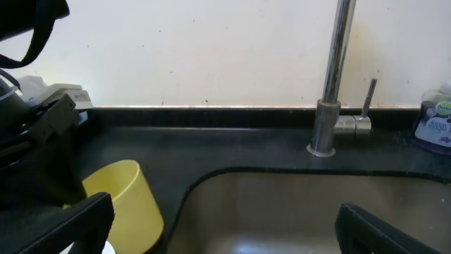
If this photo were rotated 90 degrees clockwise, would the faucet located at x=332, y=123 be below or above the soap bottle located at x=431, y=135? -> above
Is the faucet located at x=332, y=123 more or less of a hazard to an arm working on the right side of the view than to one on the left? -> more
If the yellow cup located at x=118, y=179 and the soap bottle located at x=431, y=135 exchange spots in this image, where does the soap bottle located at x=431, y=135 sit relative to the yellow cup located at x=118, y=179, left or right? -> left
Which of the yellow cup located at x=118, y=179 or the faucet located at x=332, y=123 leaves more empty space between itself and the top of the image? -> the yellow cup
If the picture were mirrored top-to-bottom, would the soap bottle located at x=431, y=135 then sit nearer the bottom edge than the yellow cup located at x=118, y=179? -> yes
